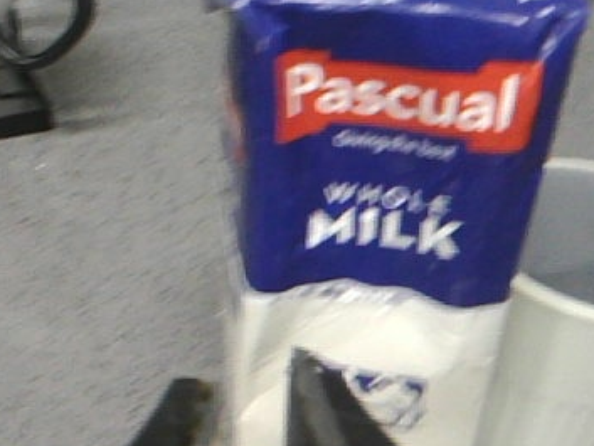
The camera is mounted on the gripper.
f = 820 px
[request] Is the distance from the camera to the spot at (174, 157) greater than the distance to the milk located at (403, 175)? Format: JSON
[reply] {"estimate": true}
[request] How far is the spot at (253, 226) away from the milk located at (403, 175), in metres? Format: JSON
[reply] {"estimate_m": 0.038}
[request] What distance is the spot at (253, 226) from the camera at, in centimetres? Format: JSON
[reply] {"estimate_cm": 19.8}
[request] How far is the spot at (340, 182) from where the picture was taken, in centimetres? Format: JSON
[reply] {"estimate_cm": 19.1}
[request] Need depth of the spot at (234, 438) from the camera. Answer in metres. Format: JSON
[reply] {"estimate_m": 0.250}
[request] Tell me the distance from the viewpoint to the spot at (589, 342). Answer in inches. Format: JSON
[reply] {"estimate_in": 9.4}
